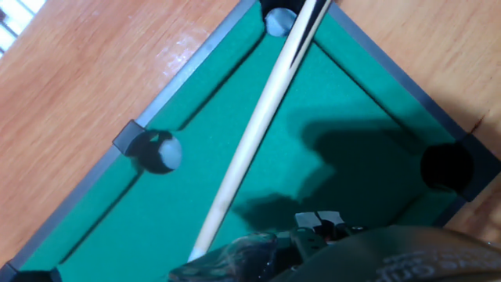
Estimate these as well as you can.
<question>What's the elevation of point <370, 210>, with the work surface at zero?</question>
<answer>5.5 centimetres</answer>
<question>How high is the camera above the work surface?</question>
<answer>33.9 centimetres</answer>
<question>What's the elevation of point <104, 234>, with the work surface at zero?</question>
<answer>5.5 centimetres</answer>
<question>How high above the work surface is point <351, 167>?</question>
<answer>5.5 centimetres</answer>
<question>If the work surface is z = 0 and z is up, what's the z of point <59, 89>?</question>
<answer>0.0 centimetres</answer>
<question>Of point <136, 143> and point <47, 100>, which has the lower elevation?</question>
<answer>Point <47, 100></answer>
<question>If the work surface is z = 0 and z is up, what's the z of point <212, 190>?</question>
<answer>5.4 centimetres</answer>
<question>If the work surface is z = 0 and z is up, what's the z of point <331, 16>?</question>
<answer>7.3 centimetres</answer>
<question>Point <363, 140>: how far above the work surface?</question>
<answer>5.5 centimetres</answer>
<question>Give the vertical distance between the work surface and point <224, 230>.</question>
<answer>5.5 centimetres</answer>
